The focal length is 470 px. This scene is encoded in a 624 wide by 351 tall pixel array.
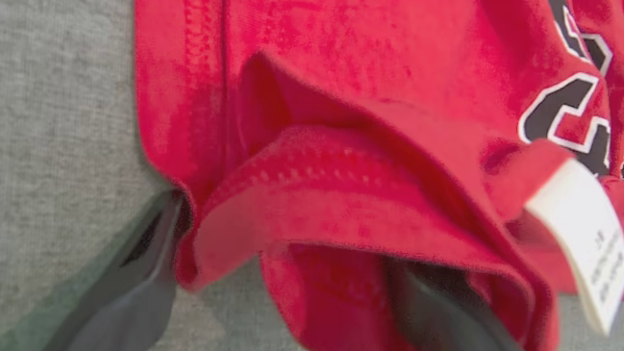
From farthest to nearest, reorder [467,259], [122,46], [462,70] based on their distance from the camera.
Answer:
[462,70]
[122,46]
[467,259]

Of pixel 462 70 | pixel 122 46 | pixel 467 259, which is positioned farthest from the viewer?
pixel 462 70

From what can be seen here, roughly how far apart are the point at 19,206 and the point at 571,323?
0.232 metres

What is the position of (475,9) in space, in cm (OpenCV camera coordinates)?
(5.7, -5.9, 17.1)

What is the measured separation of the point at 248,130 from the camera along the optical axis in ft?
0.329

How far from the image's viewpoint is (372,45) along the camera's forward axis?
13.2cm

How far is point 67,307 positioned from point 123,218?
2.0 cm

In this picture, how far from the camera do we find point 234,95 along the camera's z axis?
104 mm

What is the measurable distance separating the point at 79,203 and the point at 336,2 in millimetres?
85

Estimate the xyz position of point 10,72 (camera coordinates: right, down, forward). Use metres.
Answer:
(-0.055, -0.019, 0.080)

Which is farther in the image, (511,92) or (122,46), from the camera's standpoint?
(511,92)

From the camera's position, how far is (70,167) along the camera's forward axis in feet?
0.281

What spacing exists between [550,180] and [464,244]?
3.8cm

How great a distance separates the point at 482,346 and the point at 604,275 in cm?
4.3

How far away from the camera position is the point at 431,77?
0.485ft

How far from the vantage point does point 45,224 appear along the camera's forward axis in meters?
0.082

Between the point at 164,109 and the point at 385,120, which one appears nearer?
the point at 385,120

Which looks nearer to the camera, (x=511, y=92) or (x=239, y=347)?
(x=239, y=347)

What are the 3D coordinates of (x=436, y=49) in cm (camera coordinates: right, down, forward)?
(3.9, -3.9, 15.1)

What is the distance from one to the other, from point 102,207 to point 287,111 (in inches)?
1.63

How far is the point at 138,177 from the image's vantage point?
0.095 m

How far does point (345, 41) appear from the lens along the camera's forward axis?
129 millimetres

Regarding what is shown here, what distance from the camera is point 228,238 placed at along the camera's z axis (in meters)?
0.081
